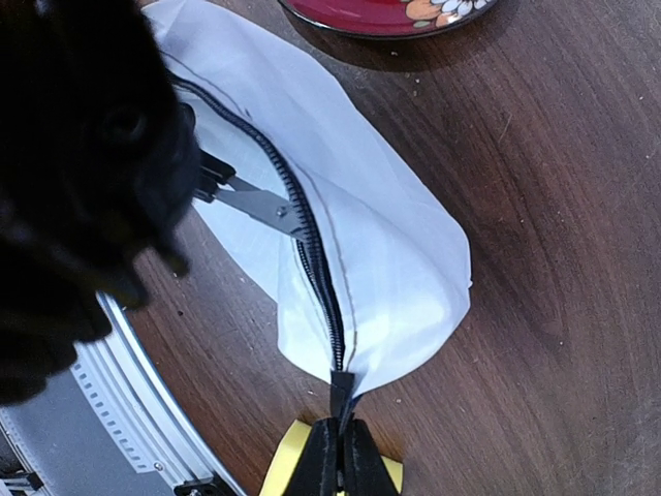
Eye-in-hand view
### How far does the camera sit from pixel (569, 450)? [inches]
about 7.3 in

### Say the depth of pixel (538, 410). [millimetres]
about 187 mm

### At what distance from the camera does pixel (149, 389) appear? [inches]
about 10.1 in

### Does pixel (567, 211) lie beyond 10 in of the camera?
no

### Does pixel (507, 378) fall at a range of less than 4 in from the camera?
no

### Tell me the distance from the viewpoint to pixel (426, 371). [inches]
about 7.9 in

